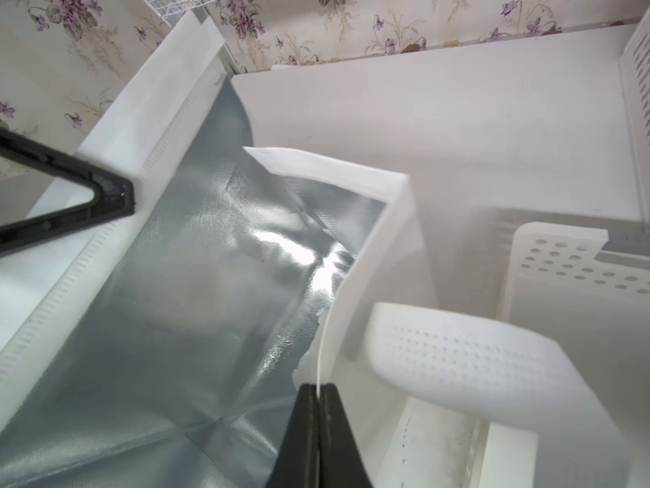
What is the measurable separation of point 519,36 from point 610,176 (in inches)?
12.09

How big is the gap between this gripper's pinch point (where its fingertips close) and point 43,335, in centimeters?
12.6

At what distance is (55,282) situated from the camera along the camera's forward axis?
4.50 inches

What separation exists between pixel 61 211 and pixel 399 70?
0.565 m

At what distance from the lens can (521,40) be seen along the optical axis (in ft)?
1.511

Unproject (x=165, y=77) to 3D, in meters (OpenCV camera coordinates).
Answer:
(-0.086, -0.083, 0.142)

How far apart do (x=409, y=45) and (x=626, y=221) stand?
45.8cm

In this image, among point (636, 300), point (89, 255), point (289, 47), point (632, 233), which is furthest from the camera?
point (289, 47)

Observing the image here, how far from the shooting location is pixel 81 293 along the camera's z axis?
0.403ft

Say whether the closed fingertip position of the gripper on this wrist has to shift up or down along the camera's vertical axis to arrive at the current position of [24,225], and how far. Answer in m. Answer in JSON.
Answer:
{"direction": "up", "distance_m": 0.057}

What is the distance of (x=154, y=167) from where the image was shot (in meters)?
0.143

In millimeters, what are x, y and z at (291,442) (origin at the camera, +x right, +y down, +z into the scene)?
(-9, 46, 68)

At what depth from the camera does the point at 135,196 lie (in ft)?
0.436

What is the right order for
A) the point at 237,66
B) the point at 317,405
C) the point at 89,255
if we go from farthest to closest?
the point at 237,66 → the point at 89,255 → the point at 317,405

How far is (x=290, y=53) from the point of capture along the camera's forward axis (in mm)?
653

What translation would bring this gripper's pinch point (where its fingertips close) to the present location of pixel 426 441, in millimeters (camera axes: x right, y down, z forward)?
(106, 137, 188)

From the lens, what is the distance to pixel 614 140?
0.351 metres

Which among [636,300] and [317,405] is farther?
[636,300]

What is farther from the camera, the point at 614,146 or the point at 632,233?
the point at 614,146

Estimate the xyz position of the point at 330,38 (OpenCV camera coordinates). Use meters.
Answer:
(0.009, -0.421, 0.597)

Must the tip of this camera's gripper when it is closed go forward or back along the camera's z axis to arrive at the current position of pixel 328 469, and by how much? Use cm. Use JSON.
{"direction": "back", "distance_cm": 3.3}

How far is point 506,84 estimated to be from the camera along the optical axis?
0.434 m

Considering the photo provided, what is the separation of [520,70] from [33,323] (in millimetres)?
609

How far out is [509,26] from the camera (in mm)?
487

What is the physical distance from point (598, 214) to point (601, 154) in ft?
0.265

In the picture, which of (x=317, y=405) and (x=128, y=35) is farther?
(x=128, y=35)

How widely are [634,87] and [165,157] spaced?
52.9 cm
